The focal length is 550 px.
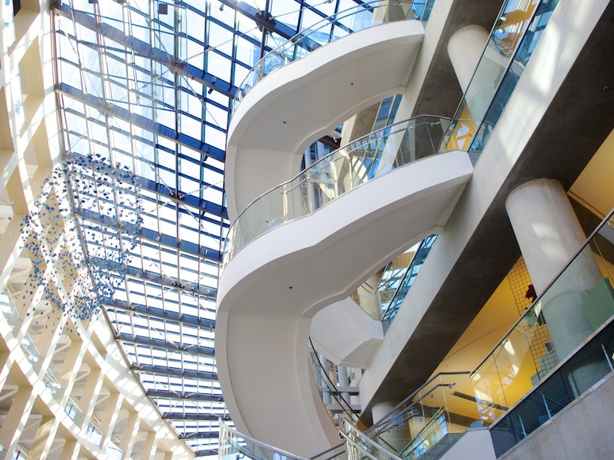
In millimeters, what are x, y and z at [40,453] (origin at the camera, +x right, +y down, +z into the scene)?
(-9266, 7785, 18924)

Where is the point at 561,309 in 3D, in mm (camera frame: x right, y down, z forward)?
(2386, 749, 5133)

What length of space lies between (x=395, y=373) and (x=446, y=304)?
2981mm

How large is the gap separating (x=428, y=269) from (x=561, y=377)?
4668 mm

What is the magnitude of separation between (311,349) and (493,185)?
5.15 metres

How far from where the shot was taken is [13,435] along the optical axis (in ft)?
53.4

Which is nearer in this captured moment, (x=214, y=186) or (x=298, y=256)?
(x=298, y=256)

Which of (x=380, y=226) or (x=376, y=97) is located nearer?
(x=380, y=226)

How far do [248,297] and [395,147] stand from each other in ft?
10.8

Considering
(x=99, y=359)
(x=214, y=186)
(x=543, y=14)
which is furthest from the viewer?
(x=99, y=359)

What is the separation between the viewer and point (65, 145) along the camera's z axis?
18.9 meters

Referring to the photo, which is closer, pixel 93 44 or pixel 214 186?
pixel 93 44

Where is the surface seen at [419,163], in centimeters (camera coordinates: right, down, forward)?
(163, -96, 787)

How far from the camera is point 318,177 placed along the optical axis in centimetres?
856

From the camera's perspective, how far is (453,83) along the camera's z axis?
35.6 feet

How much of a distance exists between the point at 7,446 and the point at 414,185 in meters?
14.9

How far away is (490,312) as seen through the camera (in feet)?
41.6

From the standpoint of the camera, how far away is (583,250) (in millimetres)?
4586

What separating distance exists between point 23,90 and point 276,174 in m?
8.66

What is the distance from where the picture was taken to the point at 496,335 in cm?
1370

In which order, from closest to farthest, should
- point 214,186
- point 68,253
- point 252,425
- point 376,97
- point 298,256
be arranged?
point 298,256 → point 252,425 → point 376,97 → point 68,253 → point 214,186

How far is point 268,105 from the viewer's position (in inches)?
469

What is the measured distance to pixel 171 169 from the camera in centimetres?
2064
